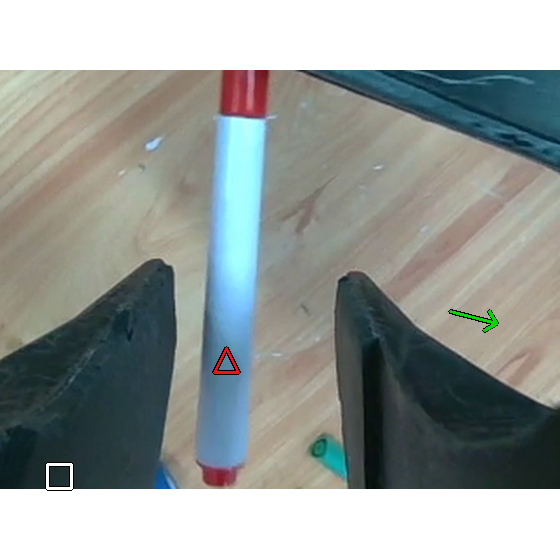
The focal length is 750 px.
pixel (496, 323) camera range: 375 millimeters
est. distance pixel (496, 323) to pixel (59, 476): 325 millimeters
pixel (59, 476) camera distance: 77 millimeters
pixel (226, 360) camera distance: 143 millimeters
